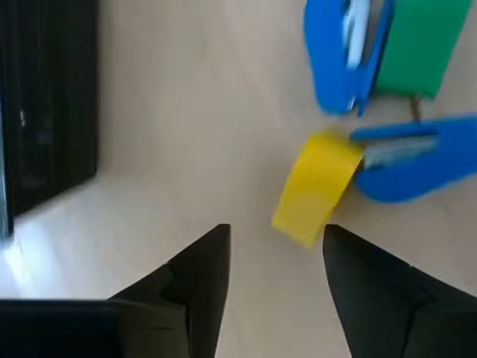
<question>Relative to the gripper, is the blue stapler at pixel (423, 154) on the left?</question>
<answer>no</answer>
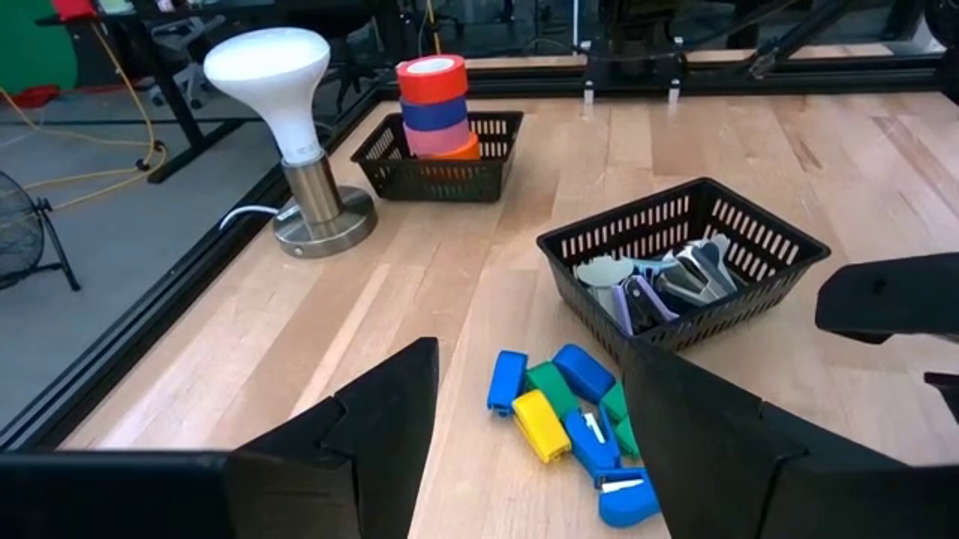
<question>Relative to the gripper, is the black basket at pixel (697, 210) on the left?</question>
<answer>no</answer>
